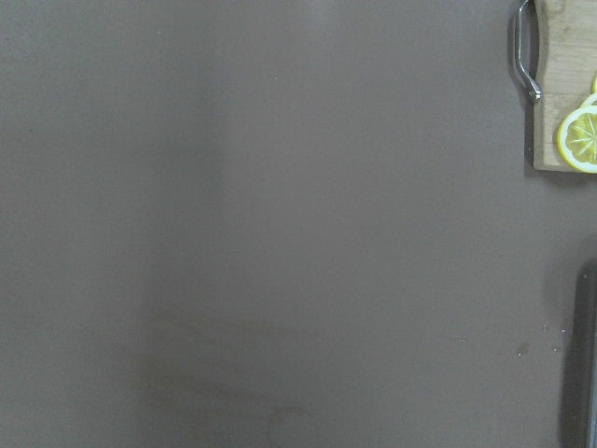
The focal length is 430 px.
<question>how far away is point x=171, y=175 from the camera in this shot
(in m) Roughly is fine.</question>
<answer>Depth: 0.39 meters.</answer>
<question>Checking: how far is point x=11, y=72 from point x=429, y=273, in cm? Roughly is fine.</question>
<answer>About 42 centimeters apart.</answer>
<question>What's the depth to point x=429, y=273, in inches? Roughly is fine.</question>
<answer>Estimated at 15 inches.</answer>
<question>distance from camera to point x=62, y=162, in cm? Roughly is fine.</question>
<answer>Looks like 39 centimeters.</answer>
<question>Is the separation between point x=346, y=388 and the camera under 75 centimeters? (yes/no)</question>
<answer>yes</answer>
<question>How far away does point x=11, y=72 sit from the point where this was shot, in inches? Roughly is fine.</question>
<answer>Its depth is about 16 inches.</answer>
